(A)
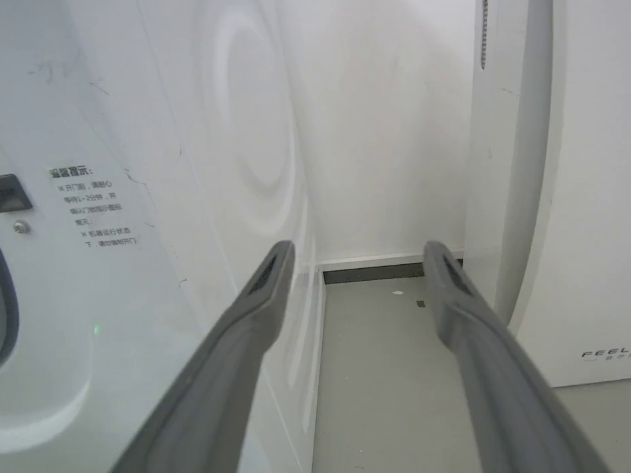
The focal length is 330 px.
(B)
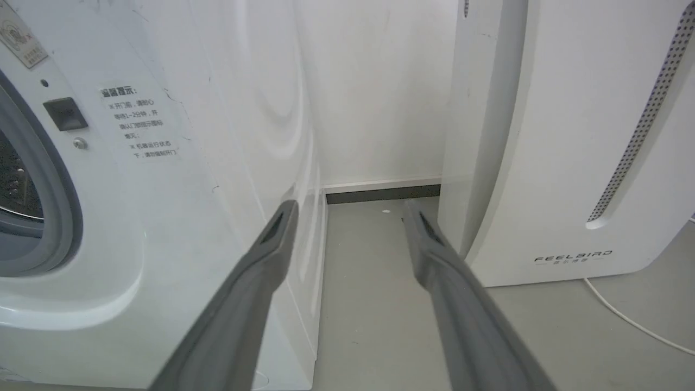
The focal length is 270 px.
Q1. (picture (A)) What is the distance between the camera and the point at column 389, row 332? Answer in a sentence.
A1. Its depth is about 0.670 m.

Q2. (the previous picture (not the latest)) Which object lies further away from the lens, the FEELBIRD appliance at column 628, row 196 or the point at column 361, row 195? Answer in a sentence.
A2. The point at column 361, row 195, it's more distant.

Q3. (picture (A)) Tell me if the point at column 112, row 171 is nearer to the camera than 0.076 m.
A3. no

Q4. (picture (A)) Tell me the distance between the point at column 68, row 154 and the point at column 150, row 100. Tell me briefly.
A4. Just about 0.048 m.

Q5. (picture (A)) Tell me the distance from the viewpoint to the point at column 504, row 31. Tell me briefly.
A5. Maybe 0.324 m.

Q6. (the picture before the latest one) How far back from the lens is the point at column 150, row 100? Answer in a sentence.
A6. It's roughly 0.184 m from the lens.

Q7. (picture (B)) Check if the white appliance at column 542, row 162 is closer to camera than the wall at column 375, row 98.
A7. yes

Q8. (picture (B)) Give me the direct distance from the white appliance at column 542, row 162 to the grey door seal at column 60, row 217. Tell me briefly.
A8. ~0.549 m

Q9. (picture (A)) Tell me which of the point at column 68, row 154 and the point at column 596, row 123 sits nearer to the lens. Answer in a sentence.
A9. The nearer one is the point at column 68, row 154.

